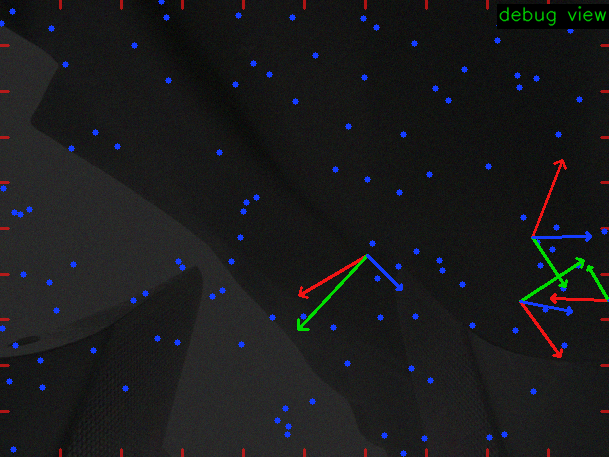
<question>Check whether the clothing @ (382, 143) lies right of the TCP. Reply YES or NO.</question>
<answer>YES</answer>
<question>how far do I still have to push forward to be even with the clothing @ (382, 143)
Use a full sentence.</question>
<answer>The along-axis distance from the fingertips to the clothing @ (382, 143) works out to 2.2 cm.</answer>
